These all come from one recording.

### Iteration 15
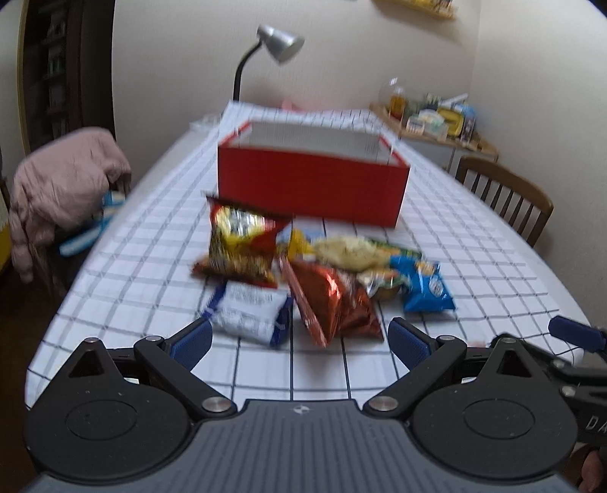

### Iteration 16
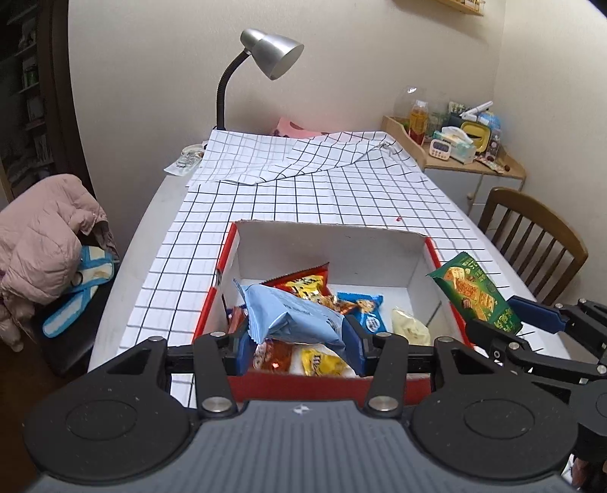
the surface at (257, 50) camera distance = 24.4 inches
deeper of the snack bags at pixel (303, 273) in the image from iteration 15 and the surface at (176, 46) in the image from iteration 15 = the surface at (176, 46) in the image from iteration 15
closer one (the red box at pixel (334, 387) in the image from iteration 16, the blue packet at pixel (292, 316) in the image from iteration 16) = the blue packet
